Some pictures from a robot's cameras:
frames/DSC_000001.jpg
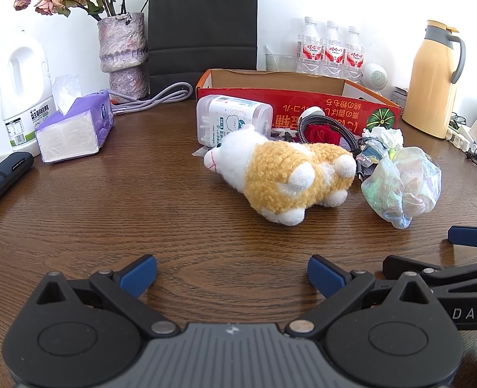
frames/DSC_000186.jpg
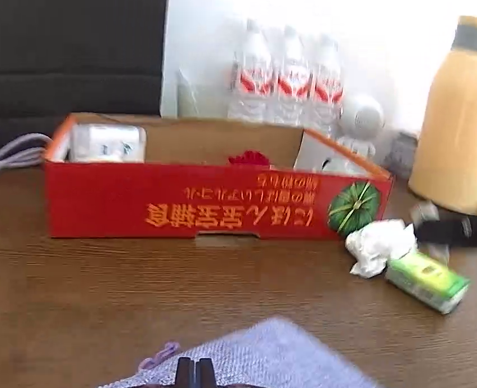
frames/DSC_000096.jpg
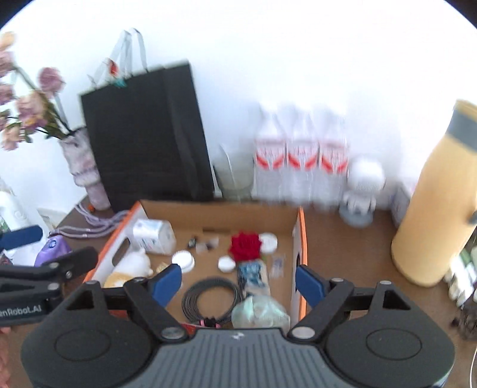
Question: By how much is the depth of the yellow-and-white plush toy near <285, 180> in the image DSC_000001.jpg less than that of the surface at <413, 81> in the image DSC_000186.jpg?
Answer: 0.590 metres

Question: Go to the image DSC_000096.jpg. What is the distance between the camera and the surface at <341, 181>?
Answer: 0.407 metres

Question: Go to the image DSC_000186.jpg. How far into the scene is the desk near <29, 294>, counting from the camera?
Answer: 0.255 metres

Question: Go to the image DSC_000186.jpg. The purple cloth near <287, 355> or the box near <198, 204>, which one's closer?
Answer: The purple cloth

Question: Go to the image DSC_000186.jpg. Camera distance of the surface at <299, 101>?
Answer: 0.657 metres

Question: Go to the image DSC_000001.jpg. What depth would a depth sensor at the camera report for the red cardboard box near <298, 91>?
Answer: 0.284 metres

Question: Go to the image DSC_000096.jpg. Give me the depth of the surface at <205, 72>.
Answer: 0.368 metres

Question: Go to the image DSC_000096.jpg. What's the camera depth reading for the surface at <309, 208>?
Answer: 0.475 metres

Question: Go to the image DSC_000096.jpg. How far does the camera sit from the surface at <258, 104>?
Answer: 0.393 metres

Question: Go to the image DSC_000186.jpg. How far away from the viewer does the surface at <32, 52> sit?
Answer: 0.496 metres

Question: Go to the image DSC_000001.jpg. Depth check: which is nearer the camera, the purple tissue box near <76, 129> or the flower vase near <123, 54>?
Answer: The purple tissue box

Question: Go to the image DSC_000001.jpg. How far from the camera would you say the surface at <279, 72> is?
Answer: 0.461 metres

